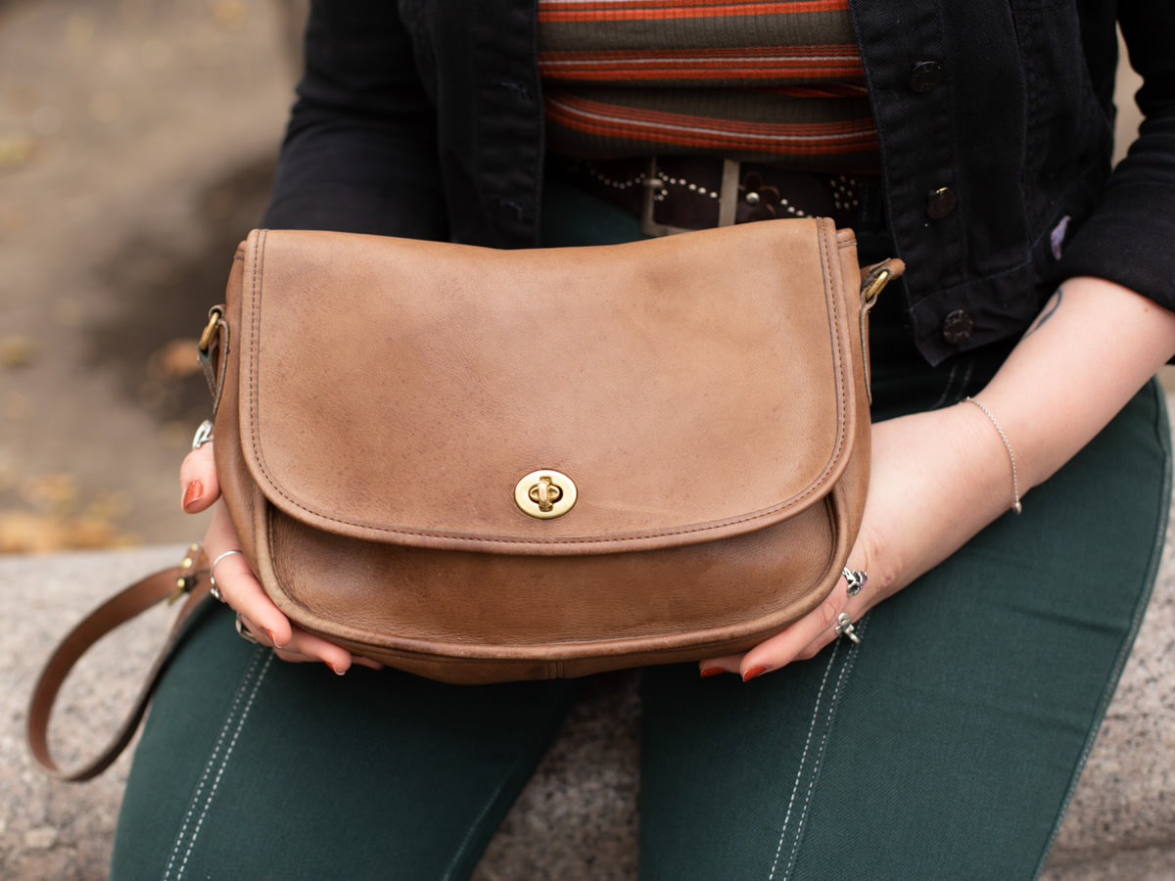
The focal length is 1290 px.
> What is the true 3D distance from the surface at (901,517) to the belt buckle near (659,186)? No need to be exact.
217 millimetres
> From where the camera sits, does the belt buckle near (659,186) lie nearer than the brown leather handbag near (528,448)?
no
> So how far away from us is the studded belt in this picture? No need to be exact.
660 millimetres
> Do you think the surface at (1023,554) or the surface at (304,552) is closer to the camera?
the surface at (304,552)
